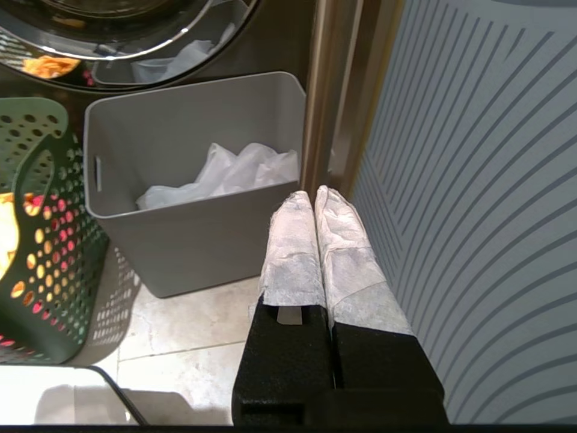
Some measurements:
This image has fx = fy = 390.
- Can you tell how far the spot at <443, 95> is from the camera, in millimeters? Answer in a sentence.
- The spot at <443, 95> lies at roughly 251 millimeters from the camera.
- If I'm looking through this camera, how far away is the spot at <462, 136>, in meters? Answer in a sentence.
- Measured from the camera, the spot at <462, 136> is 0.237 meters away.
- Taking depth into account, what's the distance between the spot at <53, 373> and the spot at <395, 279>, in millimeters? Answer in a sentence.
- The estimated distance from the spot at <395, 279> to the spot at <53, 373> is 637 millimeters.
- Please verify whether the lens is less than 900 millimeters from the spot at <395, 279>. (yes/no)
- yes
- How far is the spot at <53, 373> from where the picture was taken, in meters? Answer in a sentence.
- From the viewpoint of this photo, the spot at <53, 373> is 0.670 meters away.
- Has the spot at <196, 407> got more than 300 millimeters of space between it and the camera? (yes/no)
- yes
